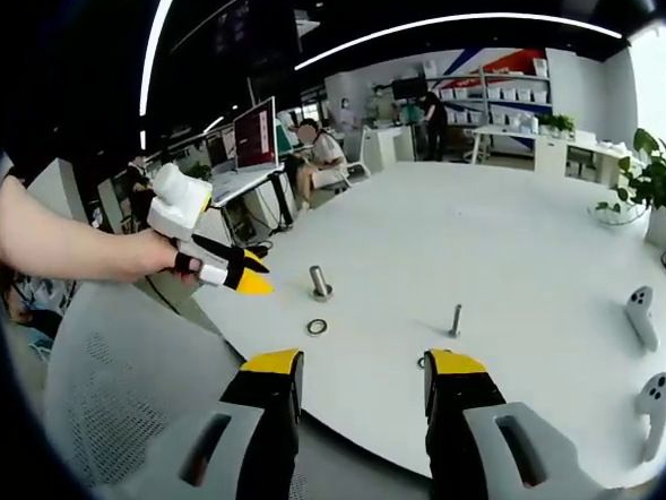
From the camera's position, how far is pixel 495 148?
4.025 metres

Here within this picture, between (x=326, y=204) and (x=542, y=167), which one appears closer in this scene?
(x=326, y=204)

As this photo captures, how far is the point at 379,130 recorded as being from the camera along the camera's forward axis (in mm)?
3681

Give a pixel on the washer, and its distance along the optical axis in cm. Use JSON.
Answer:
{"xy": [316, 326], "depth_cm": 37.2}

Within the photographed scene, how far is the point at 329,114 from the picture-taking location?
6054 mm

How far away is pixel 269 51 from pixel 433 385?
4645mm

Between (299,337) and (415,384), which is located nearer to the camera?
(415,384)

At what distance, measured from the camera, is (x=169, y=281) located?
2357 millimetres

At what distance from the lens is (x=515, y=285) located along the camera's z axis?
1.042ft

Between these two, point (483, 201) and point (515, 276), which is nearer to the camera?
point (515, 276)

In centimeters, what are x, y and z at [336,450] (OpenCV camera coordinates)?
(-0.2, 22.6, 19.9)

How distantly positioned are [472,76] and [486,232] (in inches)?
226.83

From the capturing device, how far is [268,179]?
28.52 inches

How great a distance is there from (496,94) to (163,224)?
6.002 metres

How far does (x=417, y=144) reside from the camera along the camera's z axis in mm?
4129

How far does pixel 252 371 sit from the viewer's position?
8.6cm

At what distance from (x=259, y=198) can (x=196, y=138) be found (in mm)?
4094

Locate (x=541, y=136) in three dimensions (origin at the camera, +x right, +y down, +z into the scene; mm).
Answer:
(2387, -1343, 1746)
